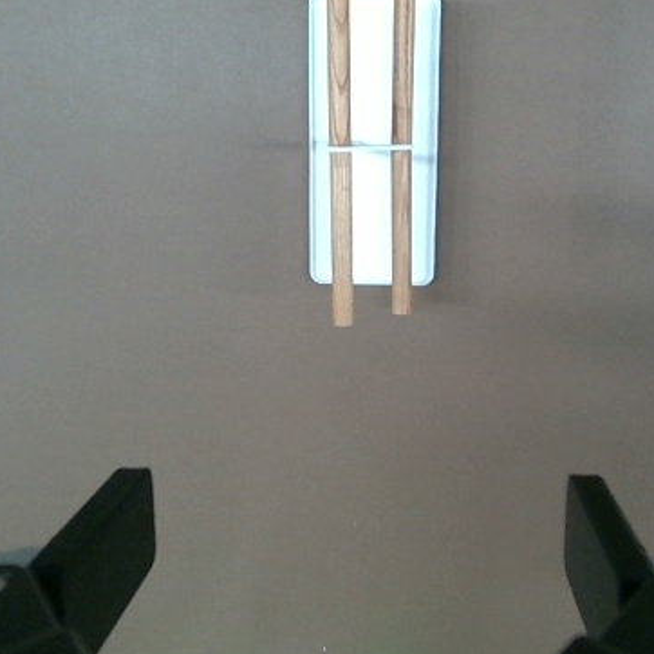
To be in line with the tray at 430,134, the fingertips should slide 3.1 cm right.
The gripper, to aim squarely at the tray at 430,134, must move in the image up.
